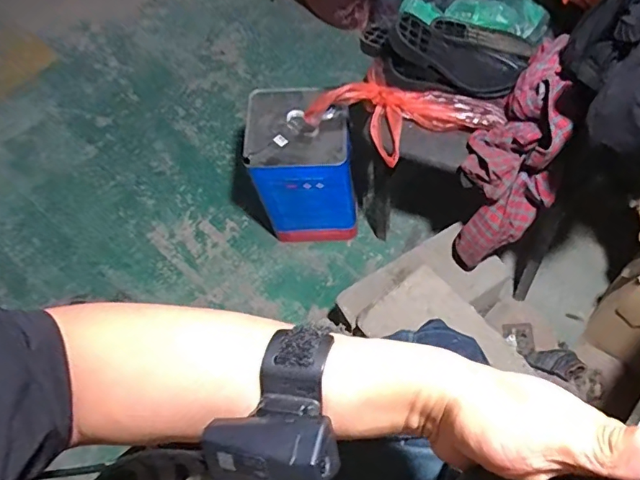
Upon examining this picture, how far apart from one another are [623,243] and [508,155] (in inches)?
23.46

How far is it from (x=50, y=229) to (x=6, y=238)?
12.6 centimetres

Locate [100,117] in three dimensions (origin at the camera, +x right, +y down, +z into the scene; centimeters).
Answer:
(-67.3, -37.4, 171.3)

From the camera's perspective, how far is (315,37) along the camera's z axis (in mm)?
1844

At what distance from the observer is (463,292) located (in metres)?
1.111

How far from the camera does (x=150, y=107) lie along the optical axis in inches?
67.54

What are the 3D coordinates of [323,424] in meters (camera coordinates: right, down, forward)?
(0.002, 0.095, 0.237)

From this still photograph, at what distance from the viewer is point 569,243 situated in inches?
50.42

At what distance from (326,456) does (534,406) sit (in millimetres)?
106

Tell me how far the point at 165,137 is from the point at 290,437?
155.2cm

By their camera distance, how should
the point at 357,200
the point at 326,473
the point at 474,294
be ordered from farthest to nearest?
the point at 357,200, the point at 474,294, the point at 326,473

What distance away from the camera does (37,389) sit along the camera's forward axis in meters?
0.262

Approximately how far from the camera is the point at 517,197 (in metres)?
0.921

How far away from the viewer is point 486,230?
0.974 metres

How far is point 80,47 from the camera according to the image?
6.212ft

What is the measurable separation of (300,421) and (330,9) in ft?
5.890

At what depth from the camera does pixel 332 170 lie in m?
1.138

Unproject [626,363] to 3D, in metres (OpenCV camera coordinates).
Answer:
(0.713, 0.284, 0.985)

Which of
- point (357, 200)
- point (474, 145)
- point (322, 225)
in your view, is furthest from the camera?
point (357, 200)

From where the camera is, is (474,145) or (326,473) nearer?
(326,473)

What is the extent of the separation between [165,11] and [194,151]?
0.649 metres

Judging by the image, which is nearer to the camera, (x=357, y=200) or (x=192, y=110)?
(x=357, y=200)

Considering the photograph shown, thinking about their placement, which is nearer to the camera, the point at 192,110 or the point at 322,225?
the point at 322,225
